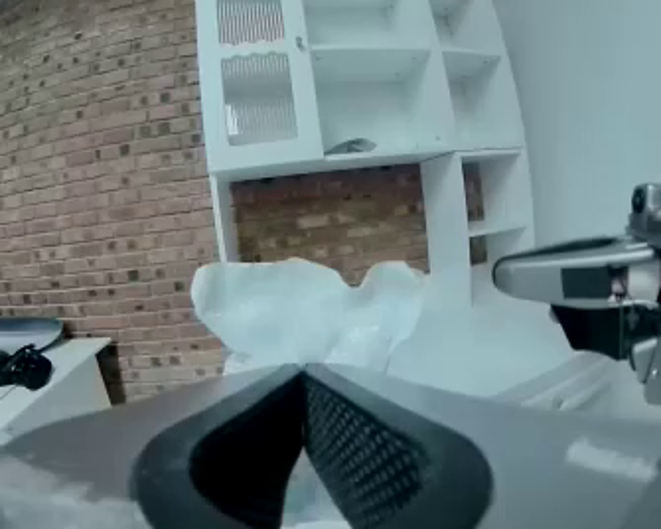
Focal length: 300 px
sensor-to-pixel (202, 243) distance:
0.985 m
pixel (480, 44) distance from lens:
0.847 m
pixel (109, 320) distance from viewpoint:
0.965 m
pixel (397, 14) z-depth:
0.821 m
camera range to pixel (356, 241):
1.092 m
